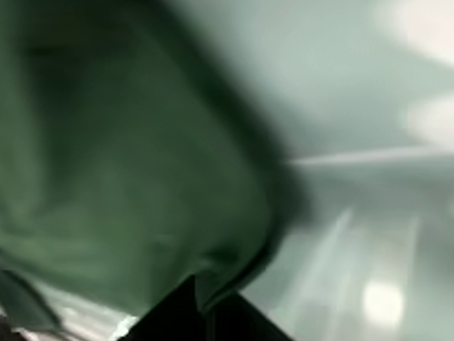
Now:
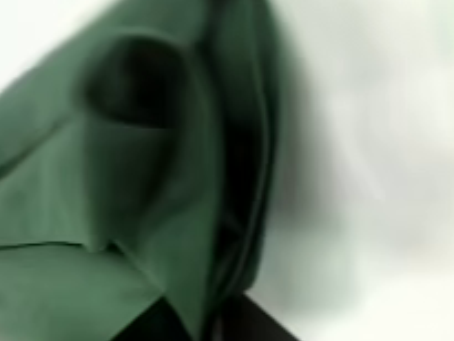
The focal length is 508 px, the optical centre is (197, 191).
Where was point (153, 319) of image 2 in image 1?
on the gripper
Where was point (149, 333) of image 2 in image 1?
on the gripper
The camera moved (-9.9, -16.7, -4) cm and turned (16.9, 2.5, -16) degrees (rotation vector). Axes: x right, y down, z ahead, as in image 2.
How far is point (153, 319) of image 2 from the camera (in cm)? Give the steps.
In image 1: it moves with the camera, so can't triangulate
Depth ≈ 14.7 cm
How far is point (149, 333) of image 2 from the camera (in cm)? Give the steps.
In image 1: it moves with the camera, so can't triangulate
Depth ≈ 13.8 cm
